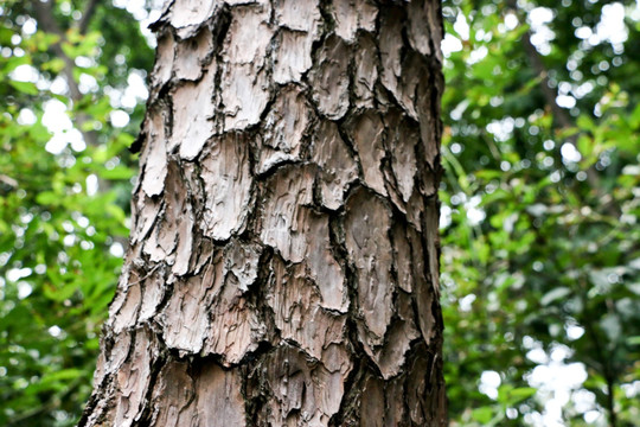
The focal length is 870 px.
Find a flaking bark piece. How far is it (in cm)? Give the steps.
Pixel: (370, 263)
Edge pixels: (363, 189), (377, 345)
Apparent size = √((377 - 363)² + (345 - 189)²) = 157 px
Physical size ≈ 16.0 cm
Depth = focal length · physical size / apparent size = 870 · 16.0 / 157 = 88.7 cm
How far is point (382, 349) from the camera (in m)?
0.861
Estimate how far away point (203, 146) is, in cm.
91.6
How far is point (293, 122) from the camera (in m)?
0.905
